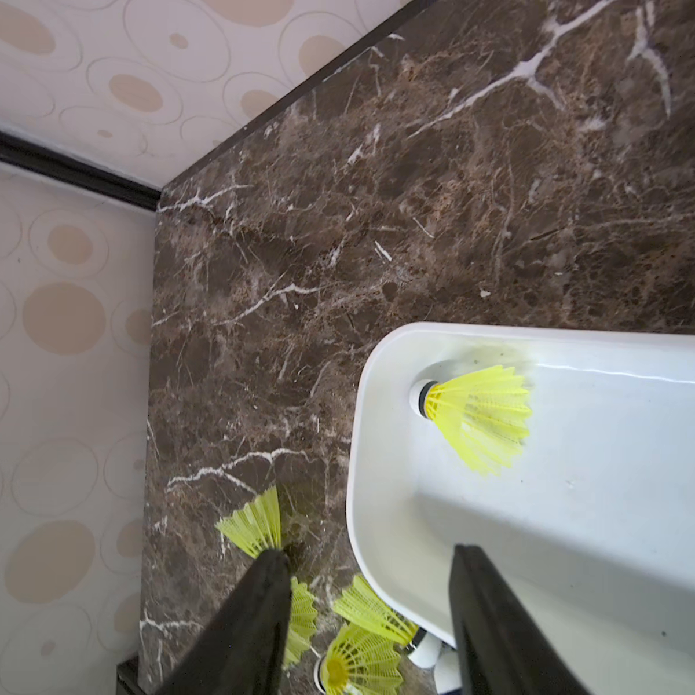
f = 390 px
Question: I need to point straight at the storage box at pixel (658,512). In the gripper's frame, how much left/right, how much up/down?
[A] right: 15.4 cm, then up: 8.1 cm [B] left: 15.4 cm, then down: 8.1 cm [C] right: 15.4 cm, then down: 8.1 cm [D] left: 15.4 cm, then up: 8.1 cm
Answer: [C]

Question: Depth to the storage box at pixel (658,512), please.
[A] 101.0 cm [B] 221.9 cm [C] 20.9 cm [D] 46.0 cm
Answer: [C]

